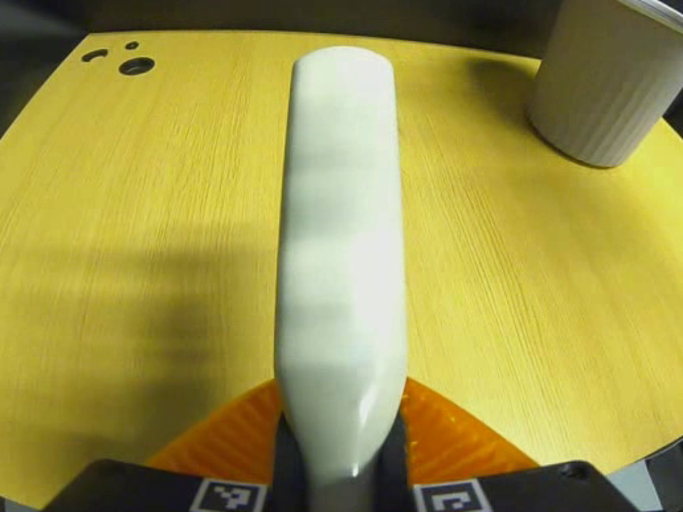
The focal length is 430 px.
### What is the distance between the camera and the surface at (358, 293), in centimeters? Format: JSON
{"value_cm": 11.4}

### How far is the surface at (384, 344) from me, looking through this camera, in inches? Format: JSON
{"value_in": 4.4}

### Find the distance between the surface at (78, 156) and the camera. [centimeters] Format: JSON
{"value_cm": 39.0}

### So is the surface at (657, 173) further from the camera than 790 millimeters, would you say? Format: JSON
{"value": false}

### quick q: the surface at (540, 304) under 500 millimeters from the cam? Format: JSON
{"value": true}

